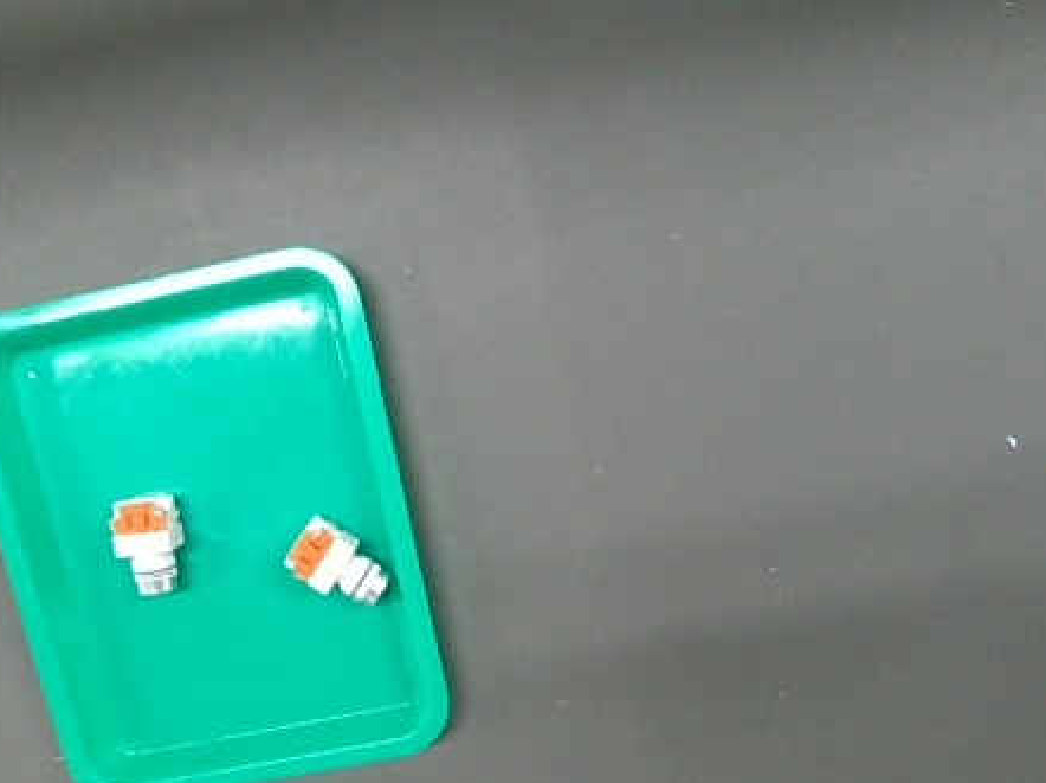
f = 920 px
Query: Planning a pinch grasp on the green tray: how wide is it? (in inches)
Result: That'd be about 10.3 in.
